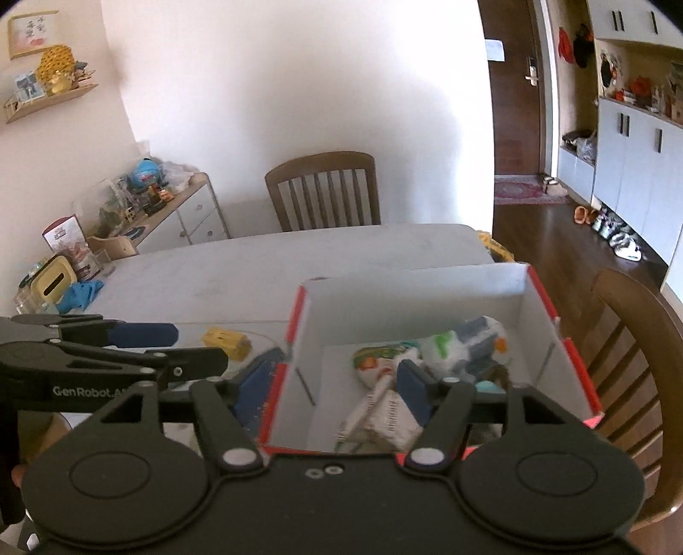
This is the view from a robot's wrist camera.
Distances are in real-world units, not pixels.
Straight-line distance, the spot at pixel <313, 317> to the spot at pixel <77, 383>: 31.5 centimeters.
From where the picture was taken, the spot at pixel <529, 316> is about 32.9 centimeters away.
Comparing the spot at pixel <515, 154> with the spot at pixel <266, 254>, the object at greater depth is the spot at pixel <515, 154>.
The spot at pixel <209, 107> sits 114.1 centimeters from the camera.
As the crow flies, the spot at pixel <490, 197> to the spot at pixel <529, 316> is 114.7 centimeters.
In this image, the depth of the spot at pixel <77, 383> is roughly 9.4 centimeters.
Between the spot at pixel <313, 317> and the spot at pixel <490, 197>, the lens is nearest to the spot at pixel <313, 317>.
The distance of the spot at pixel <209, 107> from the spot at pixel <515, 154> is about 265.8 centimeters.
